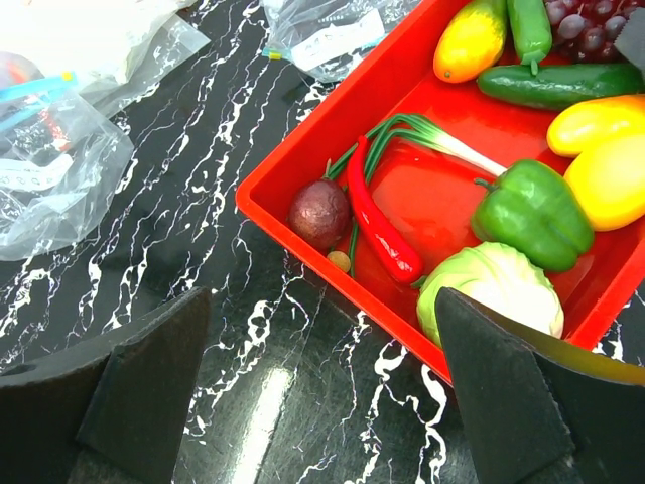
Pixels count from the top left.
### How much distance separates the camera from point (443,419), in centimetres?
Approximately 31.9 cm.

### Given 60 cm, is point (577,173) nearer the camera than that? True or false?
True.

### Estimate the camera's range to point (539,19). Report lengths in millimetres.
Approximately 372 mm.

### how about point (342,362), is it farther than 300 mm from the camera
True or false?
True.

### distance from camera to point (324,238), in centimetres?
Approximately 35.5 cm.

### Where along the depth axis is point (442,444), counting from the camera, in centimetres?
Approximately 31.2 cm.

